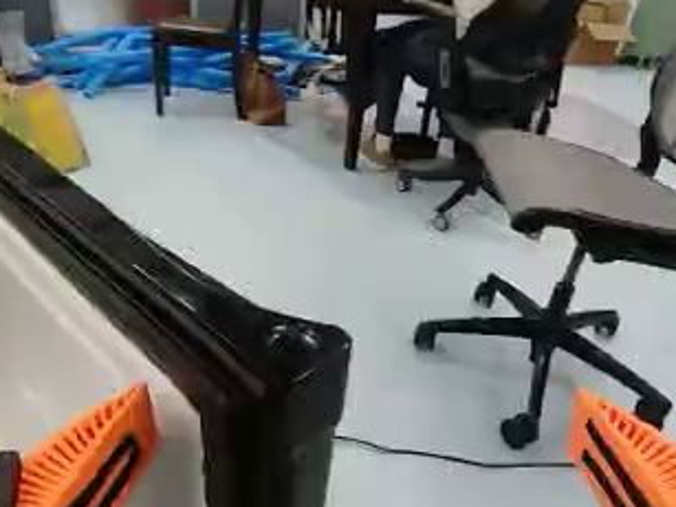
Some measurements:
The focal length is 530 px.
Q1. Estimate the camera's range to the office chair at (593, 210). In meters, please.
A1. 0.957 m

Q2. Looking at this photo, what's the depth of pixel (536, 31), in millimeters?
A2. 1835 mm

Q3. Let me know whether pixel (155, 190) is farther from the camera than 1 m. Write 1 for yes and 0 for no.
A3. 1

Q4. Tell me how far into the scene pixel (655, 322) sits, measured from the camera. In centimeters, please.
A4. 164.0 cm

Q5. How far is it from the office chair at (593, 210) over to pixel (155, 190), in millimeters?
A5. 1633 mm

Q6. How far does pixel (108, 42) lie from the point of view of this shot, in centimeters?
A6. 330.9 cm

